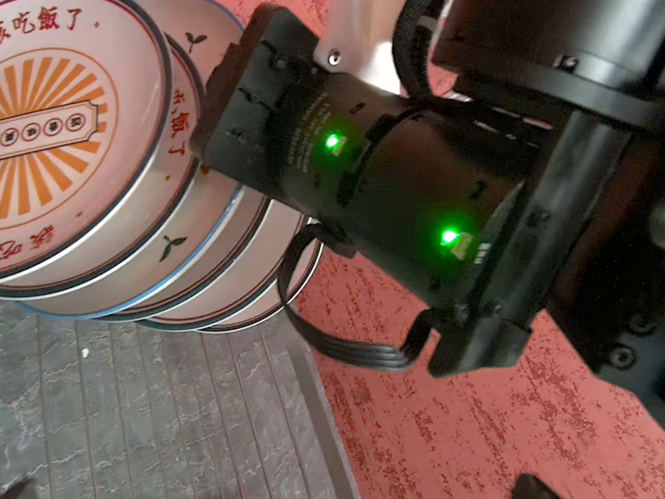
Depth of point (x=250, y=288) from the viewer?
12.7 in
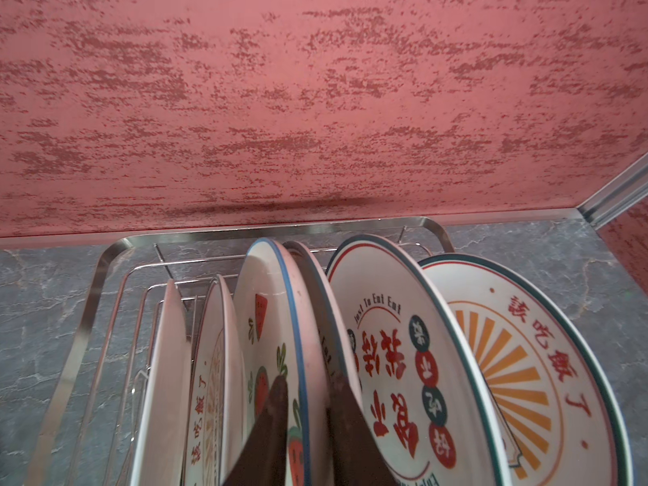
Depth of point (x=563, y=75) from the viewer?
11.4 in
